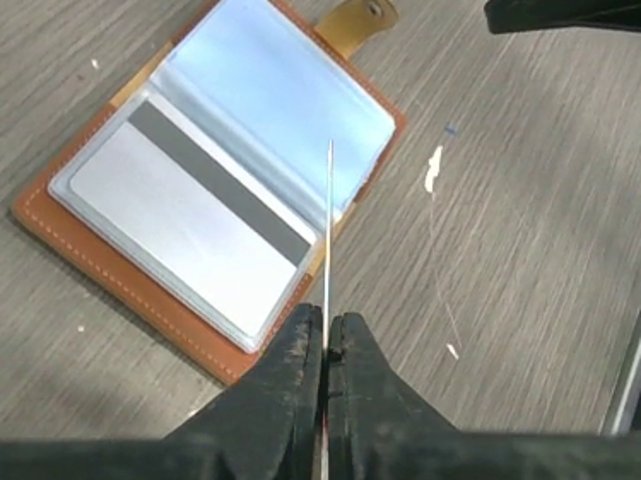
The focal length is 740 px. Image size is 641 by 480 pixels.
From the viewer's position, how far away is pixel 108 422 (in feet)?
0.809

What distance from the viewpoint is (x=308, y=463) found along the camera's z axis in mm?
83

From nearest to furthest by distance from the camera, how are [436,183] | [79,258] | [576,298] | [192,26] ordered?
[79,258] → [192,26] → [436,183] → [576,298]

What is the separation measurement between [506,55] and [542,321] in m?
0.156

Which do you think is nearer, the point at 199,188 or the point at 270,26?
the point at 199,188

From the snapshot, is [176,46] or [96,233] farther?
[176,46]

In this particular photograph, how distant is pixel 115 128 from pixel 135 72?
35 mm

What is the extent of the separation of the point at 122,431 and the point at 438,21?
27.1cm

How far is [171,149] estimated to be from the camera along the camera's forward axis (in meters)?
0.276

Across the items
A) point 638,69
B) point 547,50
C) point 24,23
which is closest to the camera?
point 24,23

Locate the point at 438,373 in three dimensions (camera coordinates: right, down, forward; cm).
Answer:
(5.2, 5.9, 32.6)

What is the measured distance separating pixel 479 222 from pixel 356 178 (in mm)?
85

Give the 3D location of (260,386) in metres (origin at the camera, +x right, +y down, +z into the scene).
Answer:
(-0.008, 0.020, 0.100)

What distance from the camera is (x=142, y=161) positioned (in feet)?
0.881

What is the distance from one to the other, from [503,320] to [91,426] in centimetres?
20.0

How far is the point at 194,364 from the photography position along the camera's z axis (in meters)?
0.268

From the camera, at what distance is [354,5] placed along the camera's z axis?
1.080 ft

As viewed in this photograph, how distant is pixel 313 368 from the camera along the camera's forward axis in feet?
0.353

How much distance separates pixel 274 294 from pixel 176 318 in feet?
0.129

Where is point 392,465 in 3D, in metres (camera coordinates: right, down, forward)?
(0.003, 0.011, 0.035)

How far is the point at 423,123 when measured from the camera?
36.9cm

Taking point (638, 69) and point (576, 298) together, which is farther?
point (638, 69)

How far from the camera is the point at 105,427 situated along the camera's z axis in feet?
0.806
